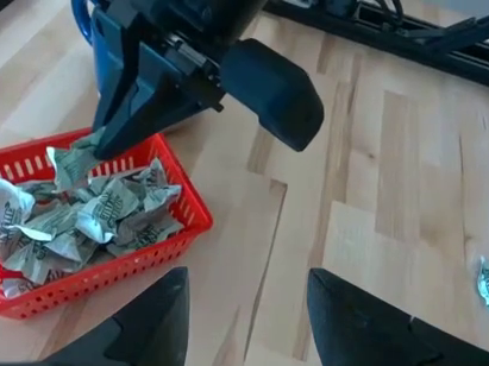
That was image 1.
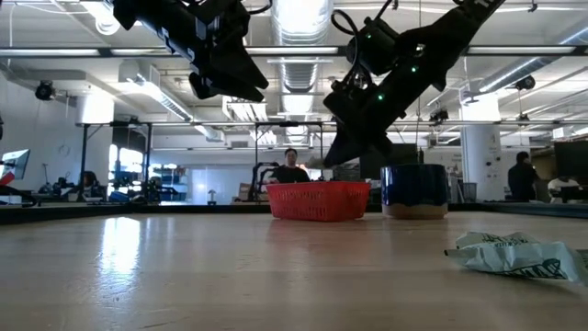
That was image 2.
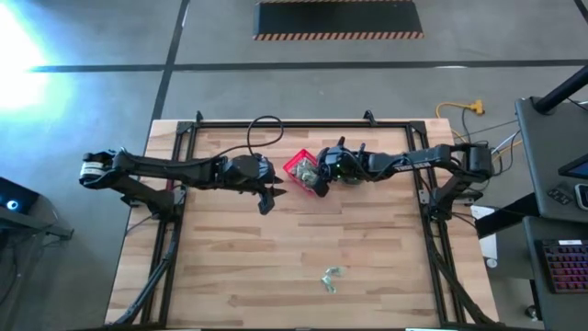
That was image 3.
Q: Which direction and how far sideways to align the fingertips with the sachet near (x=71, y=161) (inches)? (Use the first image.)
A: Left: 3.6 in.
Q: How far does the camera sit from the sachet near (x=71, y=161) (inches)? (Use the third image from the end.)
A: Approx. 8.7 in.
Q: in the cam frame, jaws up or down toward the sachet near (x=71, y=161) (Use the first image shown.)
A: Up.
